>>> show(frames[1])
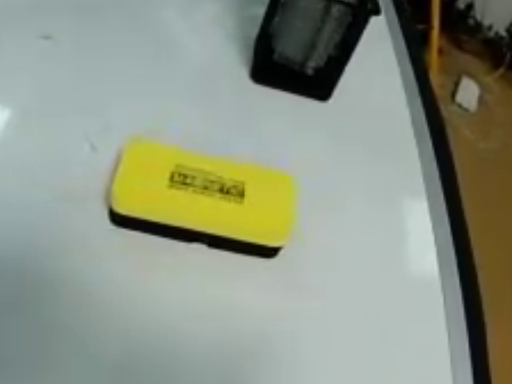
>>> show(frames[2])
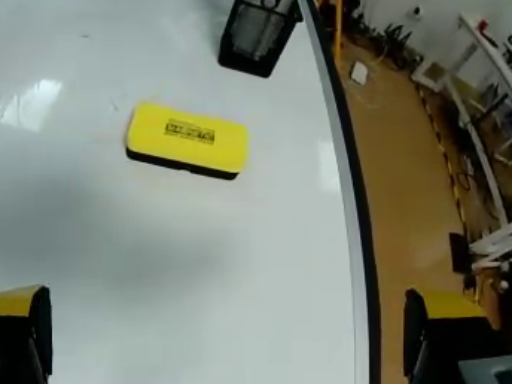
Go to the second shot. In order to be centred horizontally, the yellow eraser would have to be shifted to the right.
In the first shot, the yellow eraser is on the left.
